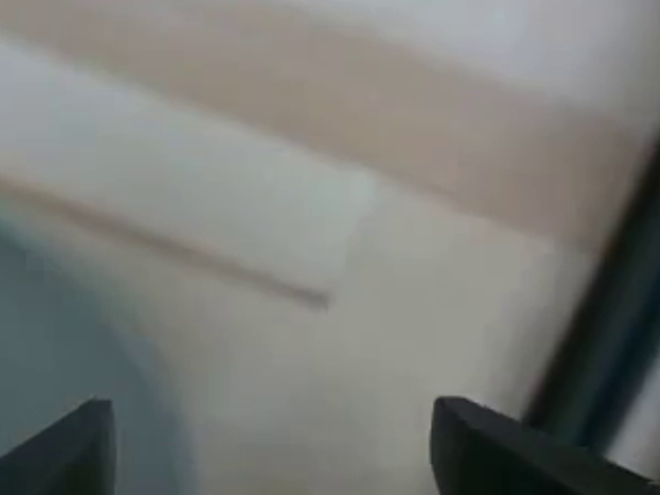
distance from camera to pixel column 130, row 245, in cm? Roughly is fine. Close to 21 cm.
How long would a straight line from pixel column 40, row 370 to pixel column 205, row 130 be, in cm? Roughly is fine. ~9 cm
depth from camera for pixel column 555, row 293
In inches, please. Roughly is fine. 9 in from the camera.
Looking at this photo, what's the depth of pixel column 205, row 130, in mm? 207 mm from the camera.
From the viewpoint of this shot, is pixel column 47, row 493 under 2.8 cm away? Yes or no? No
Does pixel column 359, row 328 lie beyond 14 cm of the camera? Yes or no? Yes
